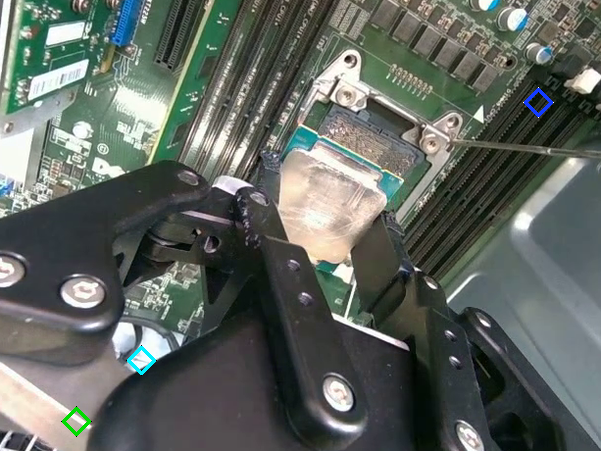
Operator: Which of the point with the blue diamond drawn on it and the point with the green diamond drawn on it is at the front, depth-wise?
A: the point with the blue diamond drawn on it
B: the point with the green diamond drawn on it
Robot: B
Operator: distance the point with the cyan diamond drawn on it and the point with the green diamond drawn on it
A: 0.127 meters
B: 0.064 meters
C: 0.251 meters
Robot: C
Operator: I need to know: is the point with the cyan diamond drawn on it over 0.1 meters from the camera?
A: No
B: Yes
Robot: B
